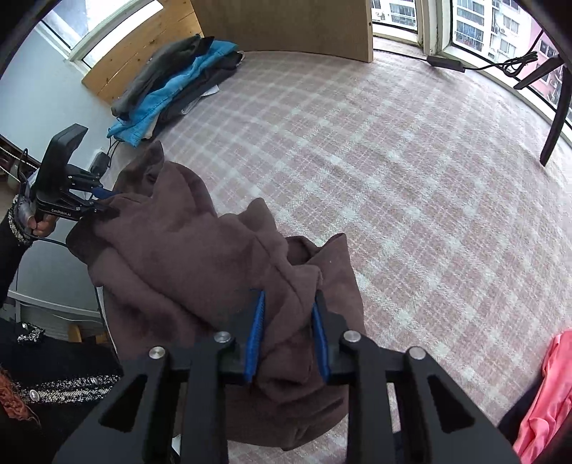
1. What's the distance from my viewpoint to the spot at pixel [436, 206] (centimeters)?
16.0
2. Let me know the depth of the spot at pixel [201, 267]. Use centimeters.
13.8
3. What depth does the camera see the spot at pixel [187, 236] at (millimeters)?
152
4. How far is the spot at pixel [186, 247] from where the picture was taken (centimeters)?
14.6
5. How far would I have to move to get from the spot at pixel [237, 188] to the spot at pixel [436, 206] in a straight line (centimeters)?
20.4
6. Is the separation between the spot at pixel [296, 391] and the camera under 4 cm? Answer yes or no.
no
